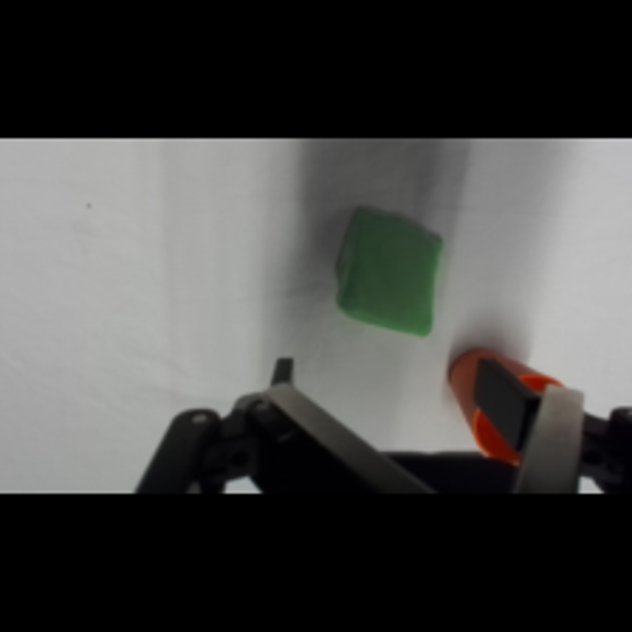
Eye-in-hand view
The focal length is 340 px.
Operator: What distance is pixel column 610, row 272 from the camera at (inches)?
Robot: around 12.8 inches
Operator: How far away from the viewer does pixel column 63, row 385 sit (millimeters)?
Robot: around 350 millimeters
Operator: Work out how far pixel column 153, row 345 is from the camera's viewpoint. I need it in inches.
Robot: around 13.4 inches
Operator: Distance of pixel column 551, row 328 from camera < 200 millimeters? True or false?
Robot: false
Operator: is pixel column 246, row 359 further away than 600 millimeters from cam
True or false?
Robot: false
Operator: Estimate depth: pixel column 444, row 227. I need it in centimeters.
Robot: around 31.2 centimeters
